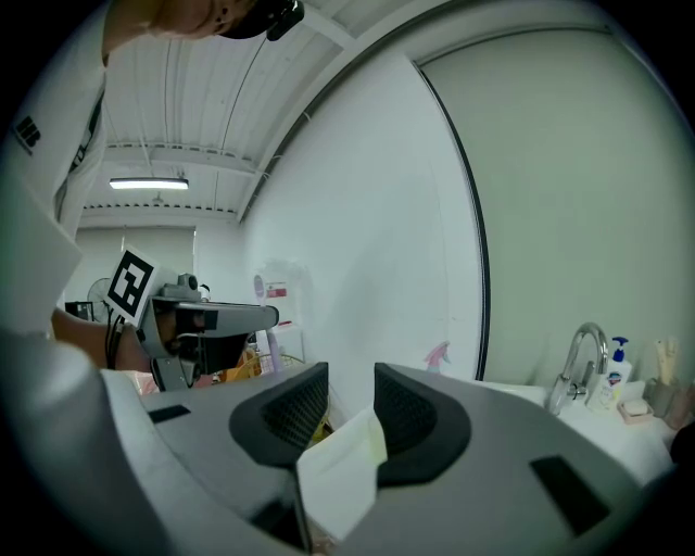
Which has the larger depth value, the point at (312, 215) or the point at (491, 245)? point at (312, 215)
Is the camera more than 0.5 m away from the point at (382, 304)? yes
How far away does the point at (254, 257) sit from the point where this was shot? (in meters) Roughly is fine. 2.40
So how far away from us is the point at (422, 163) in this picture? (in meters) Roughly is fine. 0.50
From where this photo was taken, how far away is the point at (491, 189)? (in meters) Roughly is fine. 0.46
